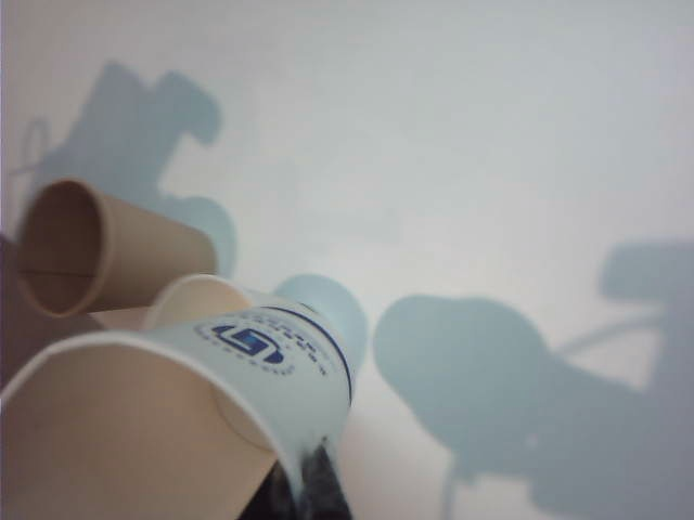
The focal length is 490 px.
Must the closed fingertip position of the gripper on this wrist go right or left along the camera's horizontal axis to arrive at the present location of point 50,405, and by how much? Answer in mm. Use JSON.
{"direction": "left", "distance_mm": 63}

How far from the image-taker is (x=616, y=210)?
0.238 metres

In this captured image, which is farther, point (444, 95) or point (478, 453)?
point (444, 95)

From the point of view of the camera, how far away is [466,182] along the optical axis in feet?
0.887

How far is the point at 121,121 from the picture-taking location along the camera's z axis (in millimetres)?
395

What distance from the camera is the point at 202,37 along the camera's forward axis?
366mm

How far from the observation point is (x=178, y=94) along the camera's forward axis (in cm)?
37.1

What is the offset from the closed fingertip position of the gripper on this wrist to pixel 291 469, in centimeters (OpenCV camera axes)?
(-0.2, 0.0, -1.0)

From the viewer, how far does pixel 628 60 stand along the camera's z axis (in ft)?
0.791

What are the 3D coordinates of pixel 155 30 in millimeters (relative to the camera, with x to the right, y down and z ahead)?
(-155, -178, 388)

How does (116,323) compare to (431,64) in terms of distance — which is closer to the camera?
(431,64)

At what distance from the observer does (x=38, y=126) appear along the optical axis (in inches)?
17.41

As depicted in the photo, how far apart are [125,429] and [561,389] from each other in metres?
0.195

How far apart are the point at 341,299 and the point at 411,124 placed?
111 millimetres

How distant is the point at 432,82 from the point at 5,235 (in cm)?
40.1

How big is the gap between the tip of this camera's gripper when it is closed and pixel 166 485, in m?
0.067

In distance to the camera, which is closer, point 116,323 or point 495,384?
point 495,384

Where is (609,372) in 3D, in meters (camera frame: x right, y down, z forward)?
(0.121, 0.053, 0.233)

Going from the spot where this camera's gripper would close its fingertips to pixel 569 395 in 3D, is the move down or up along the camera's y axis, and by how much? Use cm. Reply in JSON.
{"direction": "down", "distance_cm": 2.9}

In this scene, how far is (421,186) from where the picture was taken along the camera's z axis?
0.281 m

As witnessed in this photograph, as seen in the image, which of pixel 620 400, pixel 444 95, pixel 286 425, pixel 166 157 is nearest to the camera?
pixel 286 425

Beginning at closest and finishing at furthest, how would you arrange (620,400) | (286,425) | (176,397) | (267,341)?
(286,425) < (267,341) < (176,397) < (620,400)

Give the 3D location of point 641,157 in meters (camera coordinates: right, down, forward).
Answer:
(0.137, -0.048, 0.235)

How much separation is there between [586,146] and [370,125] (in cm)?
12.1

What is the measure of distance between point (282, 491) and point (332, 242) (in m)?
0.226

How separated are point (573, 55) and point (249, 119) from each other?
7.98 inches

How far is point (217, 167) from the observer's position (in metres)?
0.347
